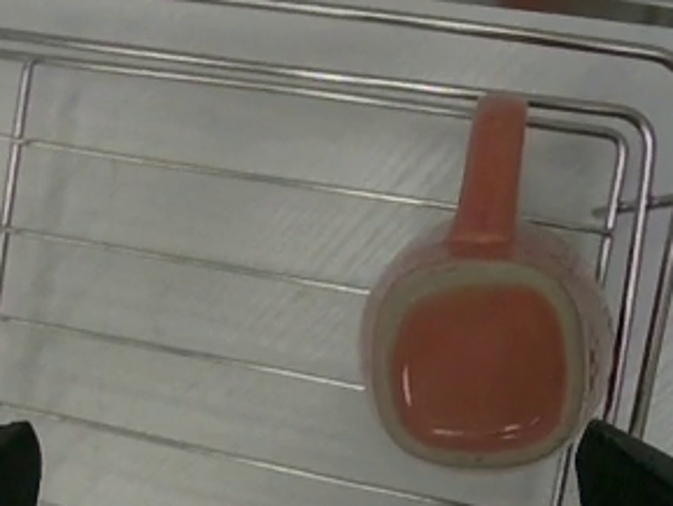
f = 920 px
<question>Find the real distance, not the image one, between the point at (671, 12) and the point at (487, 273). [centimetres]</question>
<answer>Approximately 6 centimetres.</answer>
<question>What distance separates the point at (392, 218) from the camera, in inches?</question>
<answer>Approximately 12 inches.</answer>
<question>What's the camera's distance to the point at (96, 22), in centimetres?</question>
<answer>Approximately 32 centimetres.</answer>
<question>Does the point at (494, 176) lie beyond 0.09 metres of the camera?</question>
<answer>Yes.</answer>
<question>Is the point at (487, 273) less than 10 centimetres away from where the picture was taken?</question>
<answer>No.</answer>
